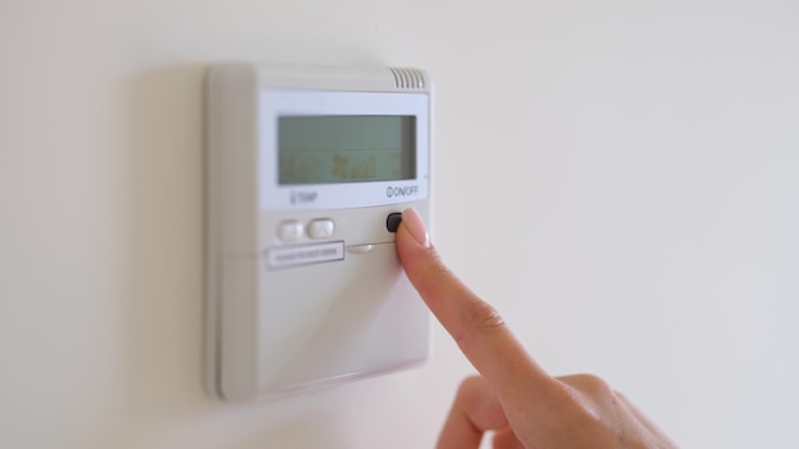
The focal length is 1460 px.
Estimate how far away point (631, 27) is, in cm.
68.2
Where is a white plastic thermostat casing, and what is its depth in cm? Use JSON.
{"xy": [310, 225], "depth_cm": 53.4}
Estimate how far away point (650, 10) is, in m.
0.693
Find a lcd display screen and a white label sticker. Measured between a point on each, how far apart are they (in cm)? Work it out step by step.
Lcd display screen: at (346, 148), depth ≈ 54.5 cm
White label sticker: at (304, 254), depth ≈ 53.5 cm
Gap across the image ≈ 4.2 cm
Depth gap = 54.5 − 53.5 = 1.0 cm
Total distance = √(gap across the image² + depth gap²) = √(4.2² + 1.0²) = 4.3 cm
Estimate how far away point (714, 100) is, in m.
0.739
